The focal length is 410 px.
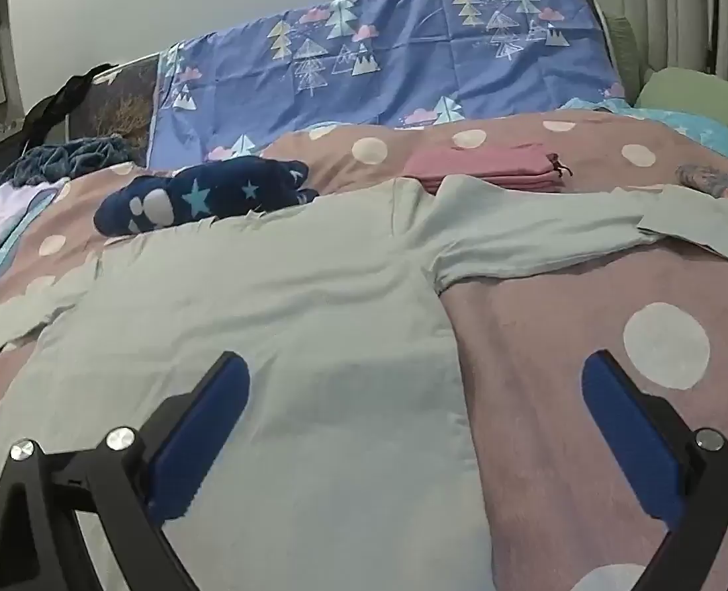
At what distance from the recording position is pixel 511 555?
162 mm

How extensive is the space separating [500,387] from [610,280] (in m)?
0.136

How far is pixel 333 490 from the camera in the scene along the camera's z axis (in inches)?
8.46

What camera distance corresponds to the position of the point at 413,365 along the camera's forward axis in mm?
269

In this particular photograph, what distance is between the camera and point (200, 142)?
1.098 meters

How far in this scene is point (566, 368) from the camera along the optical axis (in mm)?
240

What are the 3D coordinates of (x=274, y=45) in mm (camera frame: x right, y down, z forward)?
(-299, -749, 1068)

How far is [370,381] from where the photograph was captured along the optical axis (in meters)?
0.269

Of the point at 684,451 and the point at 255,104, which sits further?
the point at 255,104

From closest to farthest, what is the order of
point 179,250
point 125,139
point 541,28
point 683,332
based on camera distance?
point 683,332 → point 179,250 → point 541,28 → point 125,139

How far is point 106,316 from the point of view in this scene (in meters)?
0.391

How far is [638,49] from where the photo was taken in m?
1.066

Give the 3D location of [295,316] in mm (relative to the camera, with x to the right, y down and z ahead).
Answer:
(-58, 19, 346)

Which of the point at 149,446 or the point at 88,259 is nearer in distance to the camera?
the point at 149,446

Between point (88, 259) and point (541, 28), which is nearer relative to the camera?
point (88, 259)

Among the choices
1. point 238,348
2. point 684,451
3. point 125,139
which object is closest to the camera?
point 684,451

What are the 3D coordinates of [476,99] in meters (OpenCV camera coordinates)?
(0.308, -0.543, 1.015)

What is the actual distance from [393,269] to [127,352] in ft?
0.870

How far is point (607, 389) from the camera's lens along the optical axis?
9.3 centimetres

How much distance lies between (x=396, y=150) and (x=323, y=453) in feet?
2.108

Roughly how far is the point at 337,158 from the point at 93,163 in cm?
88.6

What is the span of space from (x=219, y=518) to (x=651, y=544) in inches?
9.20

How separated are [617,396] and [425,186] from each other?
1.365 feet
